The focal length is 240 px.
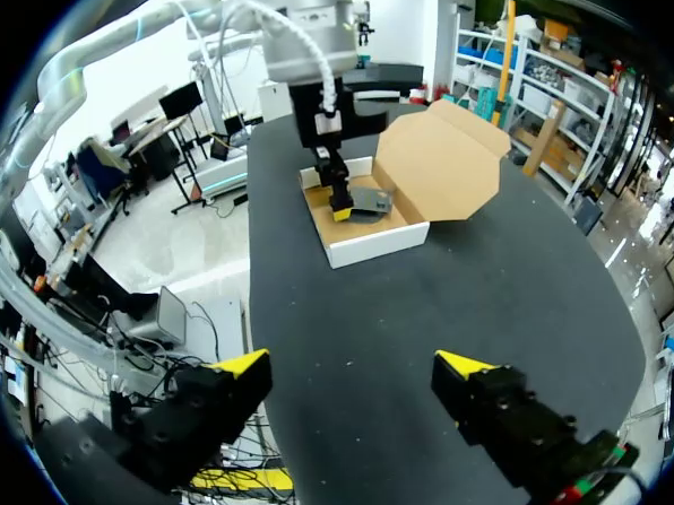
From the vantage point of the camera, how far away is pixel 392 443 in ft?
0.579

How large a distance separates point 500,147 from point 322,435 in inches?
16.50

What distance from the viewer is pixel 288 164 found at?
0.510 m

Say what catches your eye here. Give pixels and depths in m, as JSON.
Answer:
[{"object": "box", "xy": [378, 244], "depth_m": 0.306}, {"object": "open lid", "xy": [440, 166], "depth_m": 0.313}]

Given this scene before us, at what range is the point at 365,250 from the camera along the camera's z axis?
1.009ft

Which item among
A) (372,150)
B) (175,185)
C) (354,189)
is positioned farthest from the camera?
(175,185)

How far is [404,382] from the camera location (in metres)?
0.218

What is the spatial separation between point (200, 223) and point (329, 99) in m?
1.784

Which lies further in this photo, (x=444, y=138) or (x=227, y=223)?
(x=227, y=223)

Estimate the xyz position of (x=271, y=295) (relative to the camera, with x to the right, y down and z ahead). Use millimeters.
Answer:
(-85, 55, 299)

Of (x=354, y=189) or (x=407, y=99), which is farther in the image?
(x=407, y=99)

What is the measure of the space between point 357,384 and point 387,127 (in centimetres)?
30.3

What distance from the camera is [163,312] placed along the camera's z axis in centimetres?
81.6

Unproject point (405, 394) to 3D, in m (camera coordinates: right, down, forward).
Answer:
(0.071, 0.149, 0.209)

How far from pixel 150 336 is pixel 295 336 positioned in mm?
970

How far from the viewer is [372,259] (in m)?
0.324

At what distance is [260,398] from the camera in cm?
9.0

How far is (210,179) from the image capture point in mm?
1568
